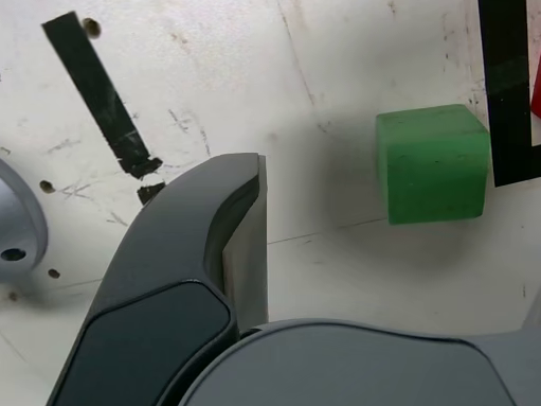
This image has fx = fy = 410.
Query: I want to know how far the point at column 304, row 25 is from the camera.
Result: 18.7 cm
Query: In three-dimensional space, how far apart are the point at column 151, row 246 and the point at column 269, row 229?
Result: 16.2 cm
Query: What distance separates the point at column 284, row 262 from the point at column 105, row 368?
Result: 19.6 cm
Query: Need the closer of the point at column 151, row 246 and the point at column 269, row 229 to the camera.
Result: The point at column 151, row 246
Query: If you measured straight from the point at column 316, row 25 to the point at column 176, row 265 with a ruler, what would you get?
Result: 14.6 cm
